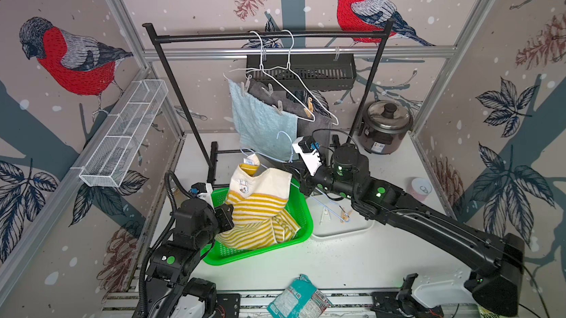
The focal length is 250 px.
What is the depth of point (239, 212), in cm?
75.2
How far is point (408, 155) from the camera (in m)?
1.139
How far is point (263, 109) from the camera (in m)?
0.807
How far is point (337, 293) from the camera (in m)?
0.784
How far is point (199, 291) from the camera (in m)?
0.653
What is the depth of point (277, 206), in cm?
78.8
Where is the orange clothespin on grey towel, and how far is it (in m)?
(309, 102), 0.744 m
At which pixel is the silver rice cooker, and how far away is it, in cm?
(386, 123), 101.6 cm
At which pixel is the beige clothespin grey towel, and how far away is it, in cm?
(269, 92), 81.7 cm
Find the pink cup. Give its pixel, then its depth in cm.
(423, 187), 95.7 cm
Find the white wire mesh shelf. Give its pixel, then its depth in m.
(117, 148), 0.755 m
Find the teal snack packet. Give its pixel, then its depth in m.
(301, 307), 0.718 m
